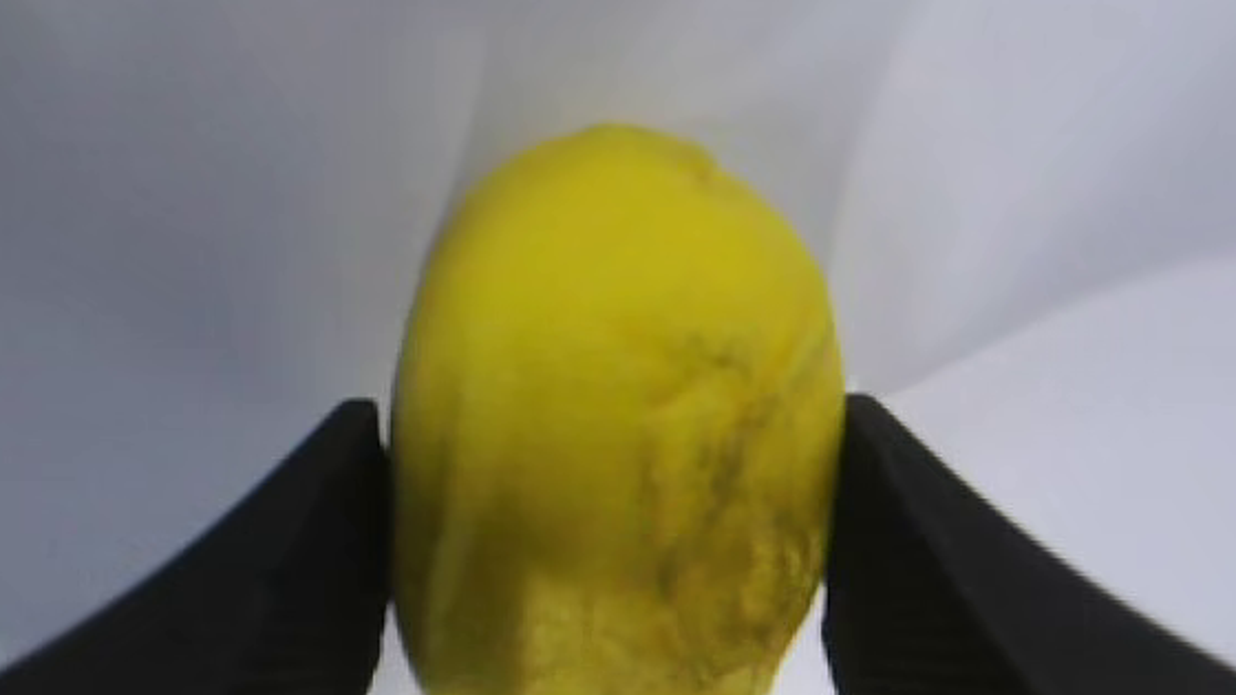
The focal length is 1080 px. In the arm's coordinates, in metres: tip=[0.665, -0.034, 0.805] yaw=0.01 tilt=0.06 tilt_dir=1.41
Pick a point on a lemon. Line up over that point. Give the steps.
Lemon: pixel (619, 453)
Going straight down, the gripper lands at: (601, 473)
Gap right in the picture ~ 0.001 m
Gap up in the picture ~ 0.015 m
Picture right, in the arm's axes = (cos(yaw), sin(yaw)) = (cos(0.01), sin(0.01)) = (1.000, 0.010)
Picture up, in the arm's axes = (-sin(yaw), cos(yaw)) = (-0.010, 1.000)
Move = gap right * picture right + gap up * picture up = 0.001 * (1.000, 0.010) + 0.015 * (-0.010, 1.000) = (0.001, 0.015) m
Goal = tip + move = (0.665, -0.034) + (0.001, 0.015) = (0.666, -0.019) m
Distance to move = sqrt(0.001**2 + 0.015**2) = 0.015 m
Lined up already (within 0.02 m)? 0.015 < 0.02, so yes
